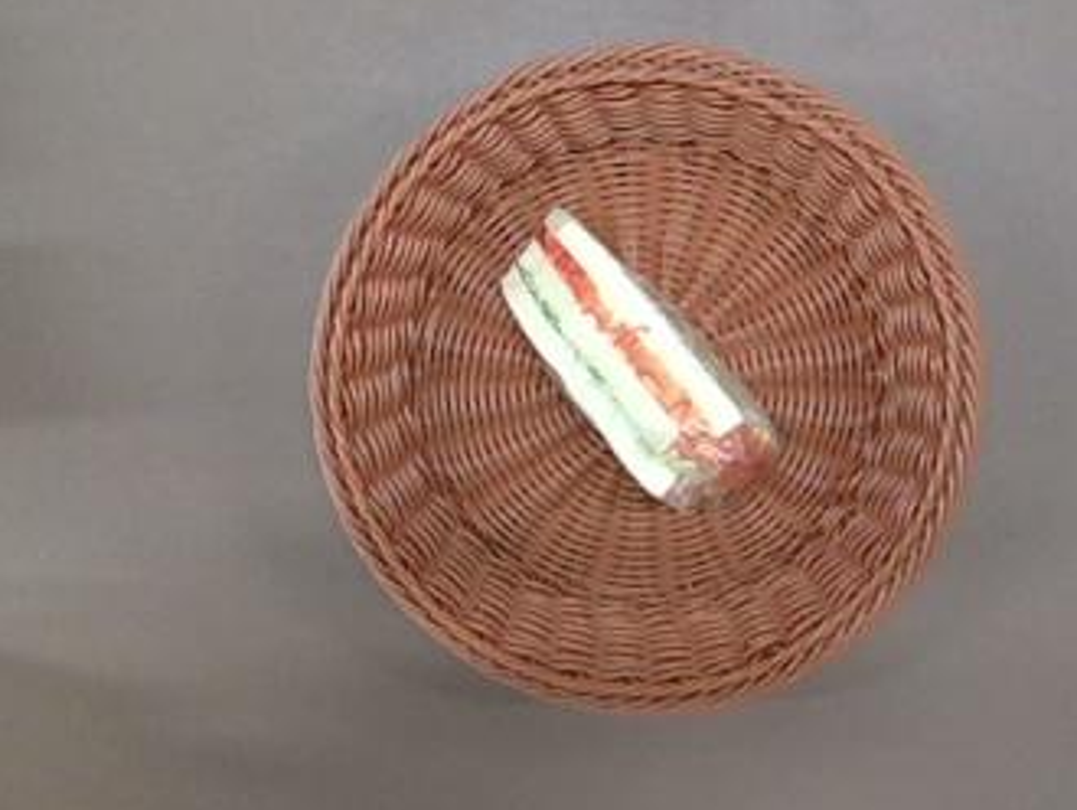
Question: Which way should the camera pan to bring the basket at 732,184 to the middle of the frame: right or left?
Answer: Right.

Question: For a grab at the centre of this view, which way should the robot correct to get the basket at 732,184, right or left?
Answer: Right.

